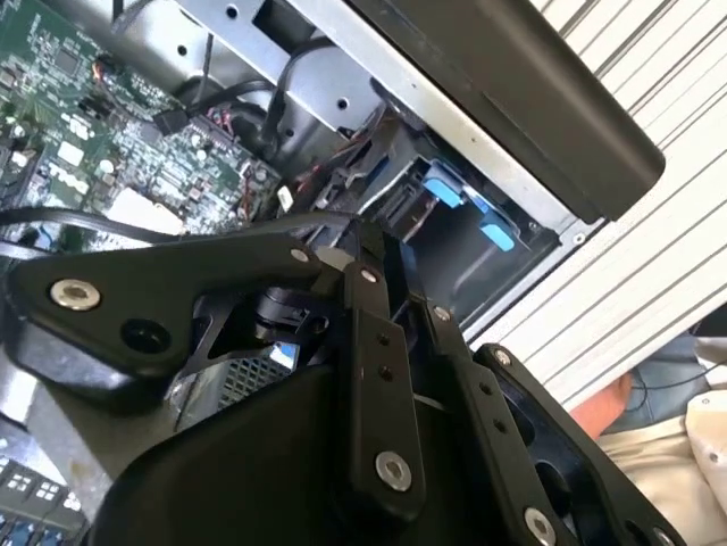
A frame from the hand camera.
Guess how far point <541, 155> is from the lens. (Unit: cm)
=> The depth is 16.1 cm.
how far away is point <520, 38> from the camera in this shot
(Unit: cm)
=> Depth: 14.2 cm.
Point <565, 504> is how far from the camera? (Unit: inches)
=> Roughly 3.6 in.
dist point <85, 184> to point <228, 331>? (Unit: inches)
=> Roughly 10.8 in.
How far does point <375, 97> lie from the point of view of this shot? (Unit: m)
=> About 0.215 m.
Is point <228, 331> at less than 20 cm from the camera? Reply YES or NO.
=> YES.
